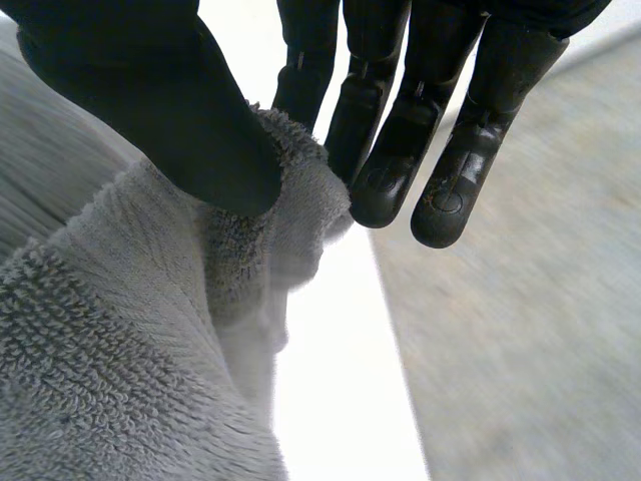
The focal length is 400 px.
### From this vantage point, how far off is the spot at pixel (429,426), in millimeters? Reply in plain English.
The estimated depth of the spot at pixel (429,426) from the camera is 576 mm.

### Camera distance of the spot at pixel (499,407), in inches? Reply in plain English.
Looking through the camera, the spot at pixel (499,407) is about 21.5 in away.

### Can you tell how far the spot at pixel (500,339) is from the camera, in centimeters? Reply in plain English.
From where the picture was taken, the spot at pixel (500,339) is about 58.7 cm away.

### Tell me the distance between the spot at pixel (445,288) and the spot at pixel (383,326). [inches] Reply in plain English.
The straight-line distance between the spot at pixel (445,288) and the spot at pixel (383,326) is 5.1 in.

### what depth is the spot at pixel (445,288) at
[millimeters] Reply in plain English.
The spot at pixel (445,288) has a depth from the camera of 667 mm.

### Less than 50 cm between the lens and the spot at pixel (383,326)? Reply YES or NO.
NO

